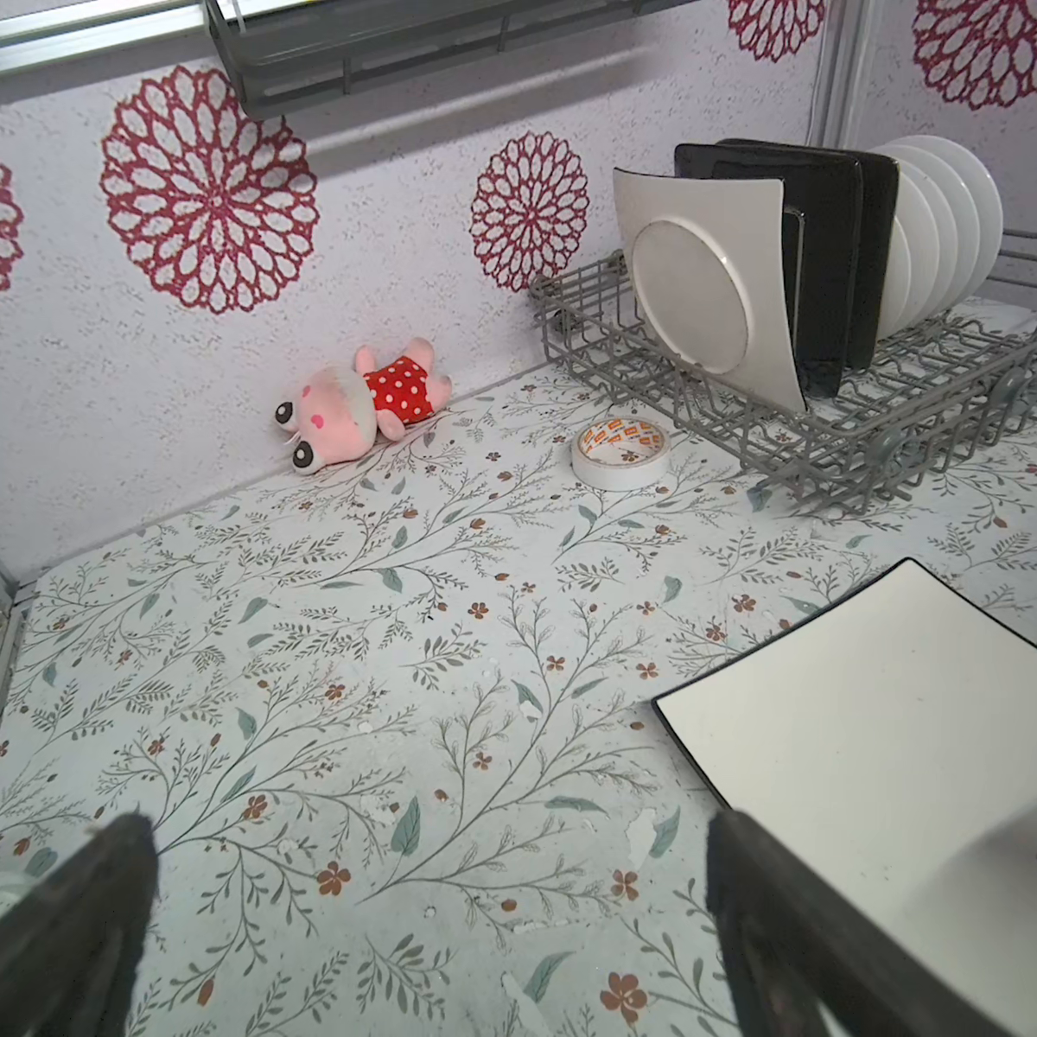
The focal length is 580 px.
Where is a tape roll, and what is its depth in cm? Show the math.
Location: (622, 459)
Edges: (572, 454), (669, 454)
Size in the image = 669 - 572 = 97 px
Physical size ≈ 9.0 cm
Depth = focal length · physical size / size in the image = 580 · 9.0 / 97 = 53.8 cm
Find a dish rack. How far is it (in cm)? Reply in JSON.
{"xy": [922, 434], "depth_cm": 48.3}
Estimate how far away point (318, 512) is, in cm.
63.0
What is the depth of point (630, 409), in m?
0.660
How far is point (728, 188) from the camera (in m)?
0.462
